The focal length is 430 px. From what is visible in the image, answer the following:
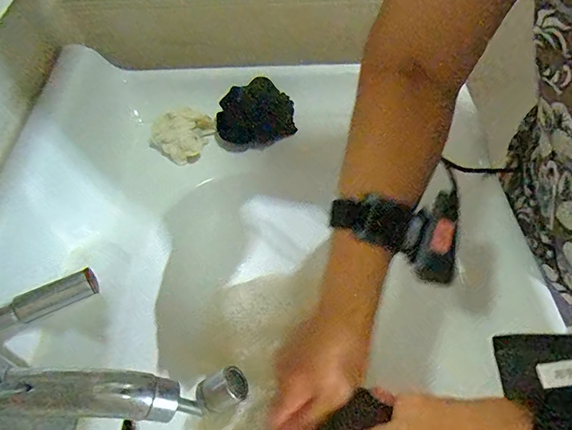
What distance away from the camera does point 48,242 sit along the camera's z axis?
0.400m

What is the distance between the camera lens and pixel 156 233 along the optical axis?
0.462 m

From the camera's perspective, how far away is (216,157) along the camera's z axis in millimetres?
528

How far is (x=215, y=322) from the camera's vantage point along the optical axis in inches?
19.24

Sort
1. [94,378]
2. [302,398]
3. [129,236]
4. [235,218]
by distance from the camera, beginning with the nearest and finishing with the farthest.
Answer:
1. [94,378]
2. [302,398]
3. [129,236]
4. [235,218]

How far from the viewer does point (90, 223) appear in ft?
1.426

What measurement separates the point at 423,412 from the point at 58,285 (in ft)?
0.806

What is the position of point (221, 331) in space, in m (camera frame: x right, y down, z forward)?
(-0.073, 0.133, 0.486)

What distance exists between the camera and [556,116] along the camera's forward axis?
25.4 cm

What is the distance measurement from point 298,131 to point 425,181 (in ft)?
0.730

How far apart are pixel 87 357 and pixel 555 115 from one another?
0.415 metres

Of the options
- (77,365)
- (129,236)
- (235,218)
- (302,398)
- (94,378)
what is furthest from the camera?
(235,218)

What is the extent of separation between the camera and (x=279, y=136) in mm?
539

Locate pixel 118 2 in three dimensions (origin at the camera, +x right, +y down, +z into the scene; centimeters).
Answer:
(-21.6, -27.4, 55.2)

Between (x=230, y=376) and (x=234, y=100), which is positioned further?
(x=234, y=100)

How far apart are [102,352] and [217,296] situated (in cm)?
14.4

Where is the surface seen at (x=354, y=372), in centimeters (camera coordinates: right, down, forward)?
(5.0, 11.5, 31.2)

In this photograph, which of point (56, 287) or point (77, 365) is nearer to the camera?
point (56, 287)

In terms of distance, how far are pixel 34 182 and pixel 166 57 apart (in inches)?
11.12

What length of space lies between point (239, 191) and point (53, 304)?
11.85 inches

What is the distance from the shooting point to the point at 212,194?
1.644ft

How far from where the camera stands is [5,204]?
0.384m

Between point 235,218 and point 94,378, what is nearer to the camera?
point 94,378
